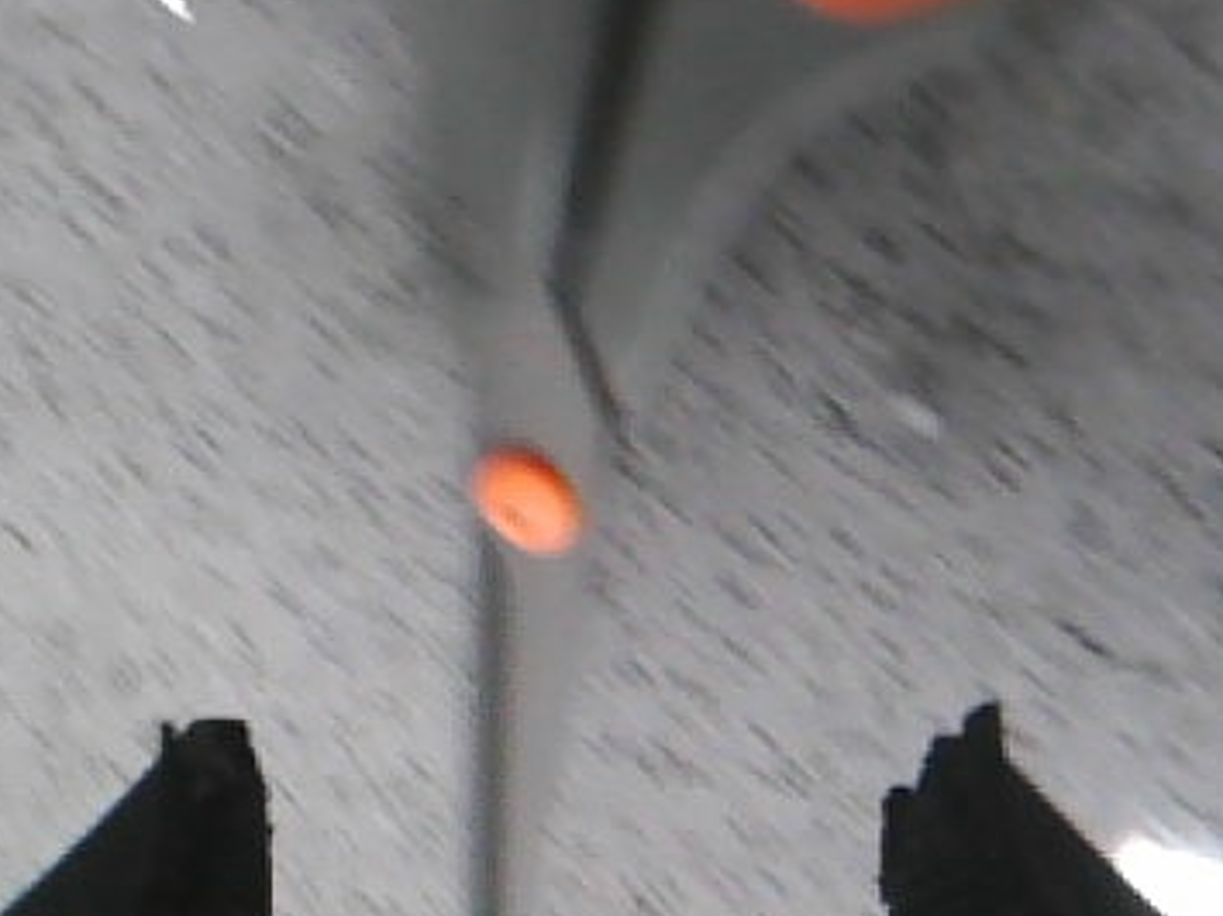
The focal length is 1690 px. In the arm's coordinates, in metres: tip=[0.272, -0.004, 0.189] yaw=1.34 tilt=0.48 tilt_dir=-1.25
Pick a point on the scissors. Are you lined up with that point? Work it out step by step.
Scissors: at (632, 29)
Going straight down, the gripper lands at: (860, 356)
Offset right in the picture ≈ -0.027 m
Offset up in the picture ≈ 0.030 m
Picture right, in the arm's axes = (cos(yaw), sin(yaw)) = (cos(1.34), sin(1.34)) = (0.229, 0.973)
Picture up, in the arm's axes = (-sin(yaw), cos(yaw)) = (-0.973, 0.229)
Move = offset right × picture right + offset up × picture up = -0.027 × (0.229, 0.973) + 0.030 × (-0.973, 0.229) = (-0.035, -0.019) m
Target = tip + move = (0.272, -0.004) + (-0.035, -0.019) = (0.237, -0.023) m
Distance to move = √((-0.035)² + (-0.019)²) = 0.040 m
Lined up (within 0.02 m)? 0.040 ≥ 0.02, so no
